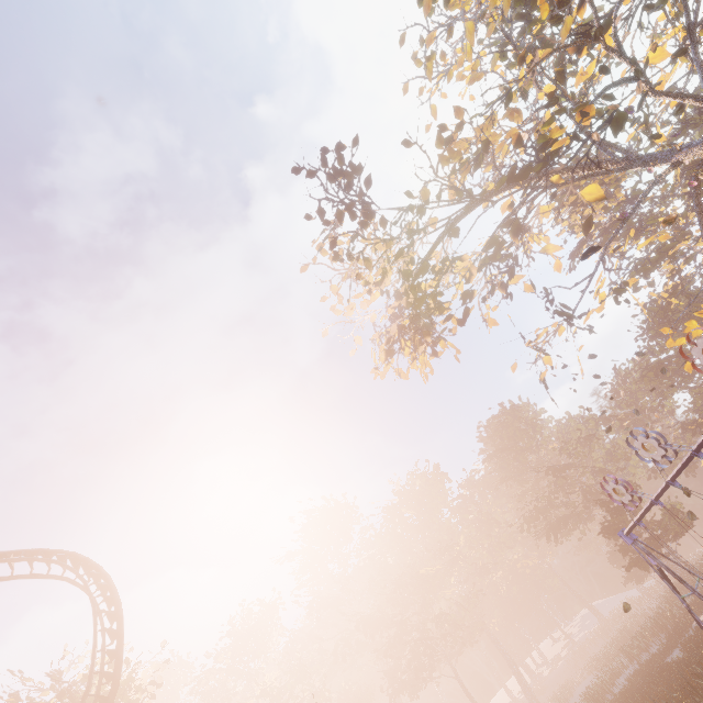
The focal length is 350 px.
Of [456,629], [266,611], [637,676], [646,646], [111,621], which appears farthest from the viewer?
[266,611]

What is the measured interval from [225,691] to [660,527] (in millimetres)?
56061

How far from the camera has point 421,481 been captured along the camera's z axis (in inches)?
2702

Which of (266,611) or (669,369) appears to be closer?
(669,369)

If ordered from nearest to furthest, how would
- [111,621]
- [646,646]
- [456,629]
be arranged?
[111,621] → [646,646] → [456,629]

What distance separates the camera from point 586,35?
14.6 metres

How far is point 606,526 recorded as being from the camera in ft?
103

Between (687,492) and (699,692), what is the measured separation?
1189 centimetres

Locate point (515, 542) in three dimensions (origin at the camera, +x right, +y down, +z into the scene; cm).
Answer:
(2666, 3094, 5706)

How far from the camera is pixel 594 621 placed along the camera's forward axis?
7300cm

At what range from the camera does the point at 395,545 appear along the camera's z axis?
59.0 metres

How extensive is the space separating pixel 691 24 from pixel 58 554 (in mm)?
39812

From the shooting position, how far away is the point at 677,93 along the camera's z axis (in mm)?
12688

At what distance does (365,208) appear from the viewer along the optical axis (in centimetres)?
1744

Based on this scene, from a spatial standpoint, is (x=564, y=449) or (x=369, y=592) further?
(x=369, y=592)

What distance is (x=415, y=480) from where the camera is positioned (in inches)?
2837

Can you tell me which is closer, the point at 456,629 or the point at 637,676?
the point at 637,676

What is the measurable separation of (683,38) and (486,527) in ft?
205

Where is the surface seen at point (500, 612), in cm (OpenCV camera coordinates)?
(2988, 5237, 7056)

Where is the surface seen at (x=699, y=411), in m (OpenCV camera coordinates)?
(40.46, 6.97, 40.91)

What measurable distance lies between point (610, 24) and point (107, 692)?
44.9 metres

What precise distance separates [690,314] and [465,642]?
50.9 meters

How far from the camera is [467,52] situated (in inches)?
563
